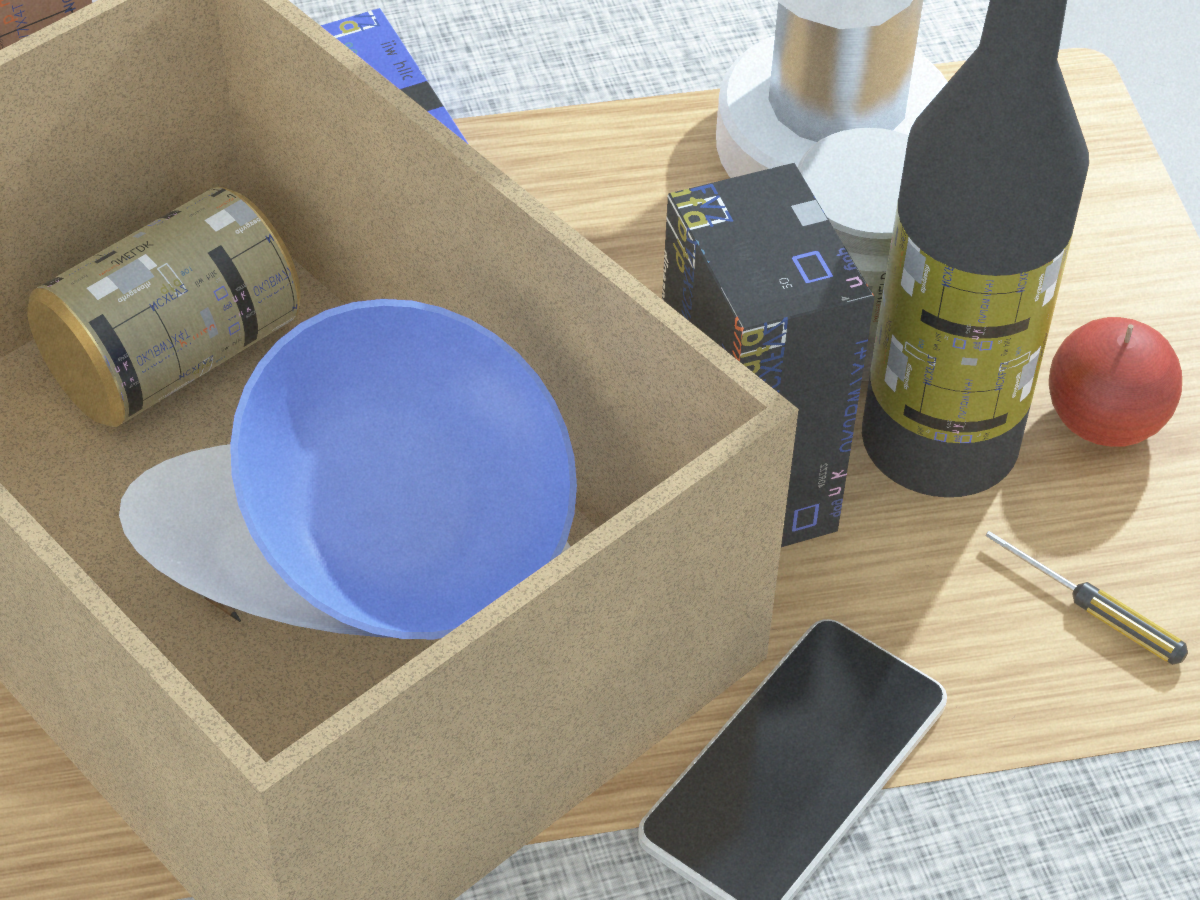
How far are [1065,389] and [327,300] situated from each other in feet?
1.194

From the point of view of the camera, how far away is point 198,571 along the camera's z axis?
3.206 feet

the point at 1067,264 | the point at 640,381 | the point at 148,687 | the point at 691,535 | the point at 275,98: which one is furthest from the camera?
the point at 1067,264

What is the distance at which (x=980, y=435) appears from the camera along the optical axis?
1.076 m

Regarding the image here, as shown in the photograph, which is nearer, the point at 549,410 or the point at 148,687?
the point at 148,687

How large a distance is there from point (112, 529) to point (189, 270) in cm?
12.4

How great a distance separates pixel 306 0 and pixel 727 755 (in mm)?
547

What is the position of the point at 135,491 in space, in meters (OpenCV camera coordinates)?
(-0.201, 0.018, 1.023)

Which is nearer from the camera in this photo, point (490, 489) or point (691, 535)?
point (691, 535)

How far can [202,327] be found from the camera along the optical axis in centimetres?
109.6

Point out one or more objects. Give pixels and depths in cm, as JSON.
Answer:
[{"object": "bowl", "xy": [401, 466], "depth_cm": 98.9}, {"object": "screwdriver", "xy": [1113, 612], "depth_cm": 105.4}]

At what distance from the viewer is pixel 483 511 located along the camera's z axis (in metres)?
0.994

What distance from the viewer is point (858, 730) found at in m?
1.016

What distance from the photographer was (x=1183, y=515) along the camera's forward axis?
110.5cm

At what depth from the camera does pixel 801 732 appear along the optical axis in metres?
1.015

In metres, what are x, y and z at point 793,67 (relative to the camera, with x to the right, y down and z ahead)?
(0.097, -0.192, 1.187)

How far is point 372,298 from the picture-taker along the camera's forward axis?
1.148 meters

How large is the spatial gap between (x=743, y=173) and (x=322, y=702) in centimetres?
37.5
